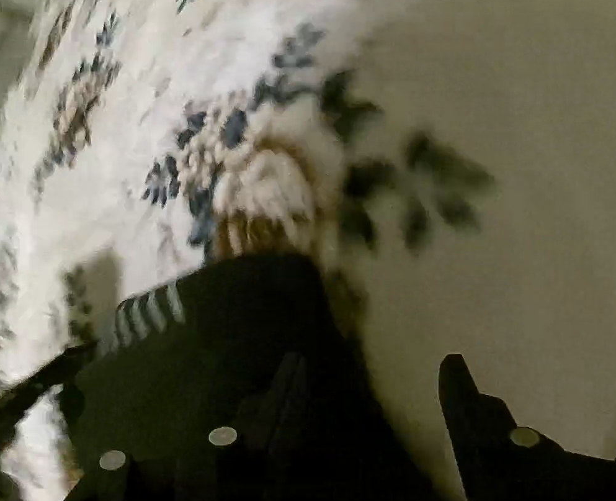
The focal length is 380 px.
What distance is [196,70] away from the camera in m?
0.269

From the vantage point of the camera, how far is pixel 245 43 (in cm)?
24.4

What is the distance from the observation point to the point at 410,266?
173mm

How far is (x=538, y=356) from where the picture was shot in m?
0.140

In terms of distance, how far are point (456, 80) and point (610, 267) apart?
11.5 cm

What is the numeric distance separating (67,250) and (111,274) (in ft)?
0.353

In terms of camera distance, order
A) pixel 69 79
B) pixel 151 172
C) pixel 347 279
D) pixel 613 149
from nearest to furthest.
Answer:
1. pixel 613 149
2. pixel 347 279
3. pixel 151 172
4. pixel 69 79

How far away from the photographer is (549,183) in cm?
14.1

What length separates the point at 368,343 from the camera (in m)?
0.182

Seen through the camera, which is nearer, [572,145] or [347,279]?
[572,145]

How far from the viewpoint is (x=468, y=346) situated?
157 mm

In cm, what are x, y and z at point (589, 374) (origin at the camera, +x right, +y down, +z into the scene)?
(12.0, 5.4, 12.6)

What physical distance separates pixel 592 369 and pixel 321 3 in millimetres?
258

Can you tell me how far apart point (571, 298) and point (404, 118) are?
0.385 feet

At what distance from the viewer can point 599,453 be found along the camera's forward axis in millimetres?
118

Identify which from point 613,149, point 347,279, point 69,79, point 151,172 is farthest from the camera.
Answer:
point 69,79

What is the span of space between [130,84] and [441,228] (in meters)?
0.324

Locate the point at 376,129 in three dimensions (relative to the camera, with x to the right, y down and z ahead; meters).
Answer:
(0.033, -0.062, 0.187)

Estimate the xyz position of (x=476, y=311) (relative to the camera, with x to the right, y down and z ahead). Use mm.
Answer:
(74, 27, 156)

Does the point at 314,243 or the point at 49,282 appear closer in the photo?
the point at 314,243

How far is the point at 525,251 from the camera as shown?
0.146m

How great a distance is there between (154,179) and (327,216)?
0.159 m
